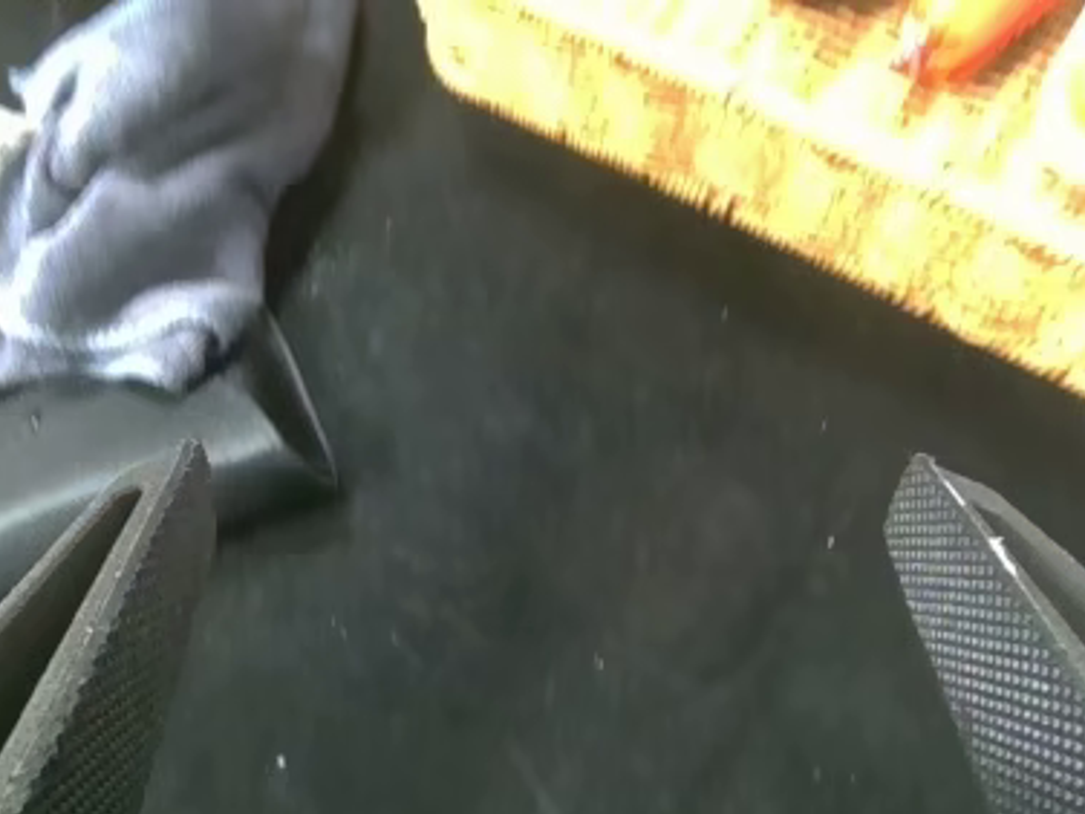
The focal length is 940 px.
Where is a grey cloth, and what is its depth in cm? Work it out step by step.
Pixel: (183, 90)
Endpoints: (22, 153), (266, 233)
Apparent size = √((266 - 22)² + (233 - 153)²) = 257 px
Real size ≈ 7.9 cm
Distance = focal length × real size / apparent size = 940 × 7.9 / 257 = 28.9 cm
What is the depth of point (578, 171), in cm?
31.5
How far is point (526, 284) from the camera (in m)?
0.312
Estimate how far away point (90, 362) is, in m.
0.305
